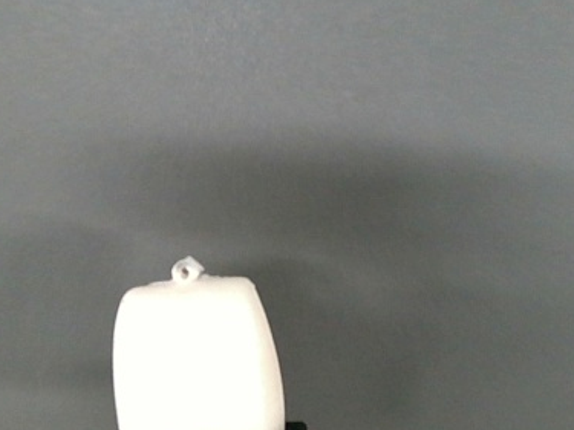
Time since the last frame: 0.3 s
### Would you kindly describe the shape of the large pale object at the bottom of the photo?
It is a rounded, roughly rectangular shape with a small ring-like loop on top.

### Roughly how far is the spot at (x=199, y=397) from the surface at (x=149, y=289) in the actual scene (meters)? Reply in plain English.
The estimated distance from the surface at (x=149, y=289) to the spot at (x=199, y=397) is 0.029 m.

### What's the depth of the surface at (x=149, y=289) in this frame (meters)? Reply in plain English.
The surface at (x=149, y=289) lies at roughly 0.137 m from the camera.

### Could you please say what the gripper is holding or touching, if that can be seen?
I can't clearly see the gripper holding or touching anything in this photo.

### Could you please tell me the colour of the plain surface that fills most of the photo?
The surface is grey.

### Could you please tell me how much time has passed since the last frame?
It has been 0.3 s since the last frame.

